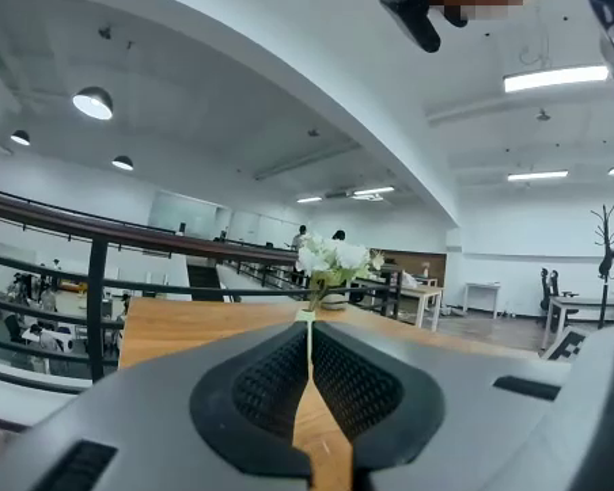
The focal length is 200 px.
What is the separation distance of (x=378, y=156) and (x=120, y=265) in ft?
23.150

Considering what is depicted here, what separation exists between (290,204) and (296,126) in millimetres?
3036

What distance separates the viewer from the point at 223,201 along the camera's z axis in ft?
19.798

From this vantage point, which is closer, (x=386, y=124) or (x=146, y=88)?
(x=386, y=124)

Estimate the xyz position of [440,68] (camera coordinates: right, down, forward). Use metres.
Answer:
(1.846, -2.378, 1.910)

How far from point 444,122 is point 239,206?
19.116 ft

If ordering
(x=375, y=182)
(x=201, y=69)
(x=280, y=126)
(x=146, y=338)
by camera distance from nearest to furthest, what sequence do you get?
(x=146, y=338), (x=201, y=69), (x=280, y=126), (x=375, y=182)

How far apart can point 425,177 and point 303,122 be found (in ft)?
8.289

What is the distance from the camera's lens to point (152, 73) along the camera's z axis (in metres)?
2.333

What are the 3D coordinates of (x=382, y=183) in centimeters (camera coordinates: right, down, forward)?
(216.2, -174.7, 550.6)

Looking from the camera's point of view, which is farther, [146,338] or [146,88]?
[146,88]

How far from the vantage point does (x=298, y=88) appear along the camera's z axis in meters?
1.204

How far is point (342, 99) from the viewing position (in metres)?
1.344

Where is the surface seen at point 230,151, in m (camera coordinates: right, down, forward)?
(-2.127, -2.573, 5.112)

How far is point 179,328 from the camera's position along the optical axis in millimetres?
472

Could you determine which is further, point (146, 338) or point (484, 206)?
point (484, 206)

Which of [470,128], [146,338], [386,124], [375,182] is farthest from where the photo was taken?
[375,182]

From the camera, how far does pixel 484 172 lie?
372.0cm

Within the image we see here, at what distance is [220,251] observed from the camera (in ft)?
2.943

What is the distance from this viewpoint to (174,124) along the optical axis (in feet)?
12.740

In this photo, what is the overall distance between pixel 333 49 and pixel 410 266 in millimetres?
5479

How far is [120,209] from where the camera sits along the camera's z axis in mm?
4635

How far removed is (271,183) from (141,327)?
259.62 inches
